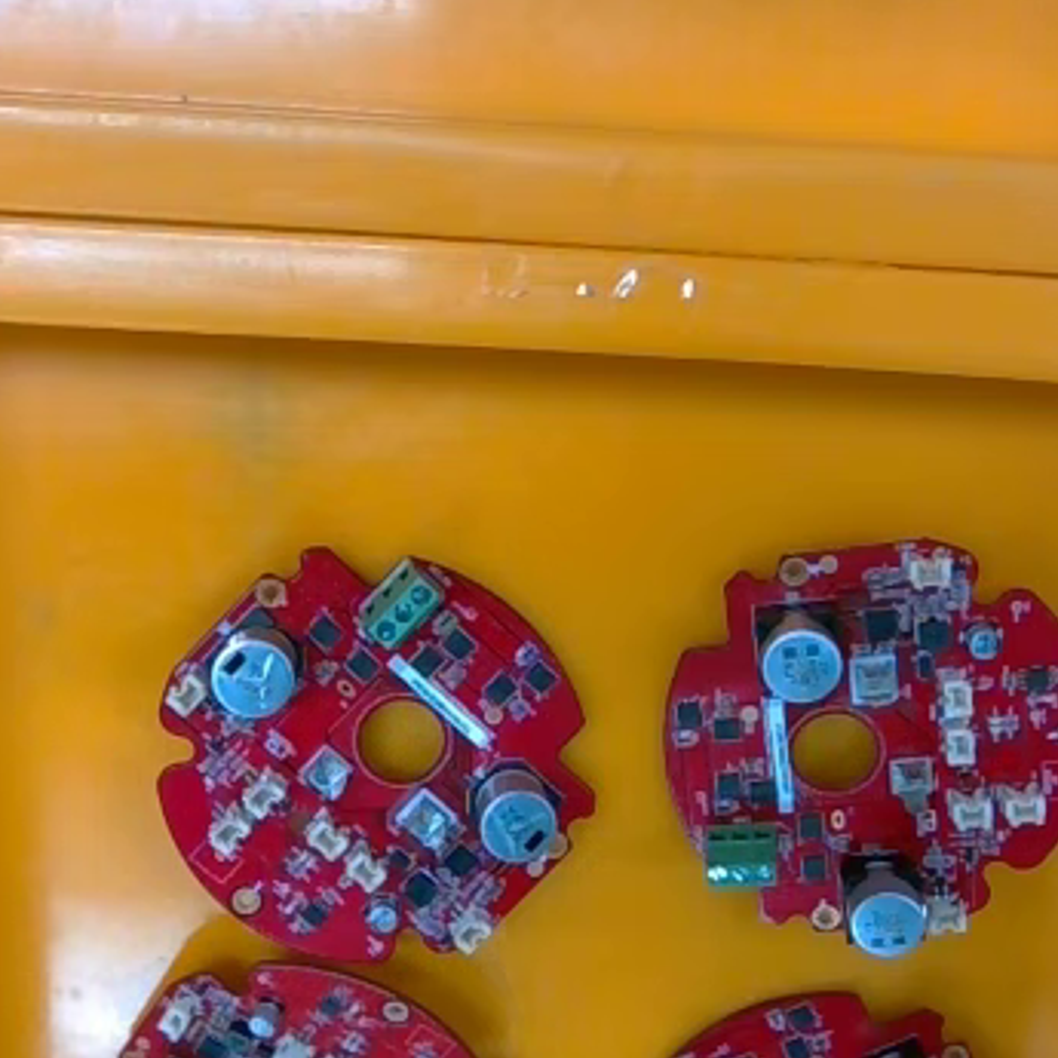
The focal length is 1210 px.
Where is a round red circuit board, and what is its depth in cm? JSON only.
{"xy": [967, 734], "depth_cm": 25.1}
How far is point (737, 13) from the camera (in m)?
0.223
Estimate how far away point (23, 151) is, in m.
0.170
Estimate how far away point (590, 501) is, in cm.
25.2
